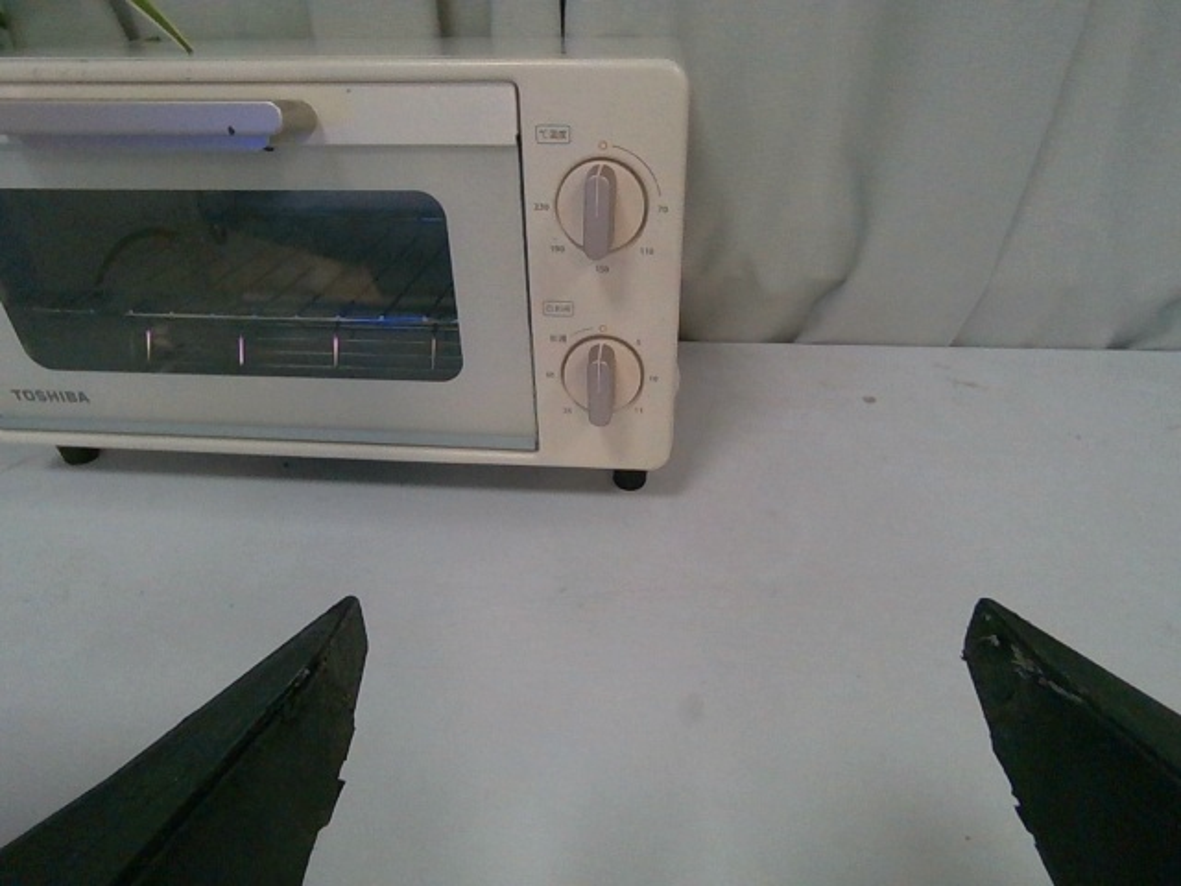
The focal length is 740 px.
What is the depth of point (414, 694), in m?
0.28
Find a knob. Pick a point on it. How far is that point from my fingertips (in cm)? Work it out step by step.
Where the fingertips would meet: pixel (649, 616), depth ≈ 10.0 cm
Knob: pixel (600, 194), depth ≈ 27.9 cm
Forward = object depth - fingertip depth = 27.9 - 10.0 = 17.9 cm
Right of the fingertips ≈ -0.4 cm
Down from the fingertips ≈ -12.0 cm
Straight-line distance = sqrt(forward^2 + right^2 + down^2) = sqrt(17.9^2 + (-0.4)^2 + (-12.0)^2) = 21.6 cm
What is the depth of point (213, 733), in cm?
7.2
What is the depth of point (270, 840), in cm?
7.6
